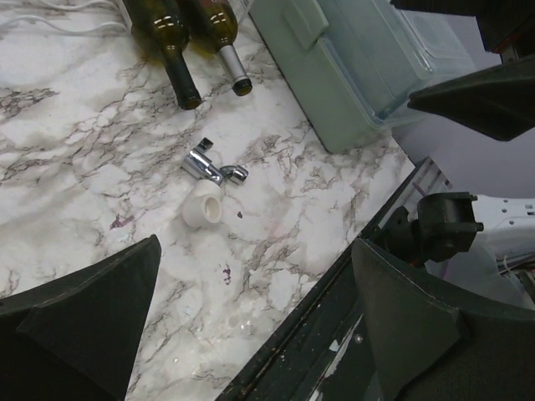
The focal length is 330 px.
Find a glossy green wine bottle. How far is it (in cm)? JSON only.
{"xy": [155, 22], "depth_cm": 40.8}
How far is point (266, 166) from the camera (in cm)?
49.5
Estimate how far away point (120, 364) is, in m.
0.111
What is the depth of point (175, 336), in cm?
33.8
